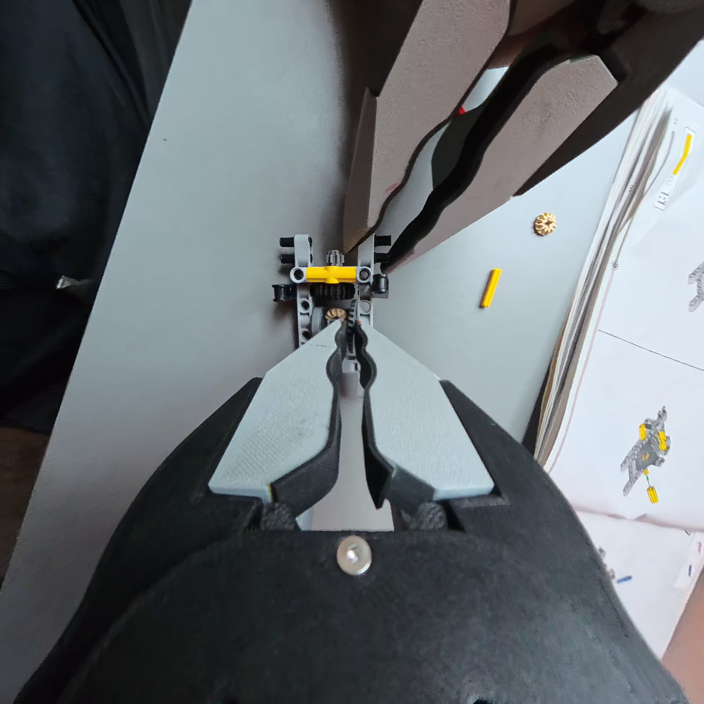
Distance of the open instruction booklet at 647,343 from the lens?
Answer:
197 mm
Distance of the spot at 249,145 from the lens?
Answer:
153 mm
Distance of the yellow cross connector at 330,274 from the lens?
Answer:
141 mm
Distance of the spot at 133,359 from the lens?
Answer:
161 mm
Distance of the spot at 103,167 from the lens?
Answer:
173 mm
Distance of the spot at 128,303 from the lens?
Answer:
156 mm
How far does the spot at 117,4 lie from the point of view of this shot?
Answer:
216 mm
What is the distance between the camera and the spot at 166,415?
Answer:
168 mm
